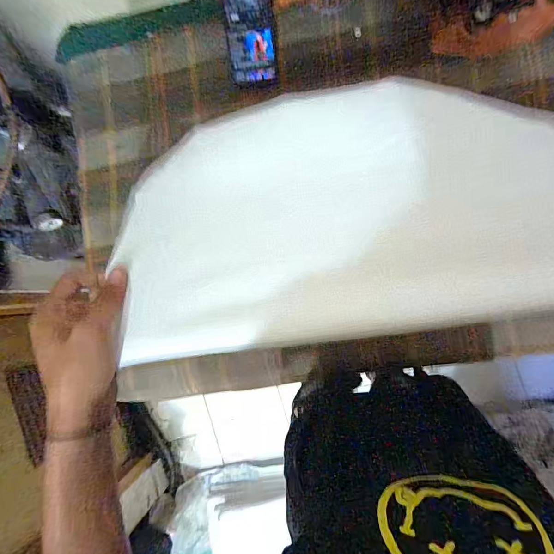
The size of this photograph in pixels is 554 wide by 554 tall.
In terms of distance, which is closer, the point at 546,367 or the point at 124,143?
the point at 124,143

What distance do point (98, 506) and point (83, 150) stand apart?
569 millimetres

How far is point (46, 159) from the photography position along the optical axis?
84.0 centimetres

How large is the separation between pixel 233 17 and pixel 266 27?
0.057 m

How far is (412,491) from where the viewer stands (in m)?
0.286

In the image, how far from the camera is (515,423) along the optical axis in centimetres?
119.3

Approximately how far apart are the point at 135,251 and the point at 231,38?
0.447 m

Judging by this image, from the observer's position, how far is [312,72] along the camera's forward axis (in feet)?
1.994

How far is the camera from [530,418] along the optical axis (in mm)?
1195

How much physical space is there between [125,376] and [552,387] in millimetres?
1477

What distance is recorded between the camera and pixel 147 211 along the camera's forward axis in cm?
37.0

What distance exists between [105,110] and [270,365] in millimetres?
537

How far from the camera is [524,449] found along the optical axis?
3.531 ft

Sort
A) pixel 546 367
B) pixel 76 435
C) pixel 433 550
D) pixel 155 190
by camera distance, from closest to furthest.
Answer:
pixel 433 550 → pixel 76 435 → pixel 155 190 → pixel 546 367

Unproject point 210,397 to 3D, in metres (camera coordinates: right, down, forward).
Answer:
(-0.262, 0.481, 1.394)

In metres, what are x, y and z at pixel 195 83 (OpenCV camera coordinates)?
(-0.144, -0.345, 0.616)

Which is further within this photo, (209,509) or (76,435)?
(209,509)

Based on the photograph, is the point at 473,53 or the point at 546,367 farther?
the point at 546,367

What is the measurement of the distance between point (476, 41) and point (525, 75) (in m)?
0.101

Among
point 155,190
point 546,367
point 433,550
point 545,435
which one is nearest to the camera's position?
point 433,550

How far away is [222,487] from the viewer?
1.376m

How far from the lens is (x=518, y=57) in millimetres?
547

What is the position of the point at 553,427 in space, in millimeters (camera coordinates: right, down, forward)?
(946, 511, 1123)
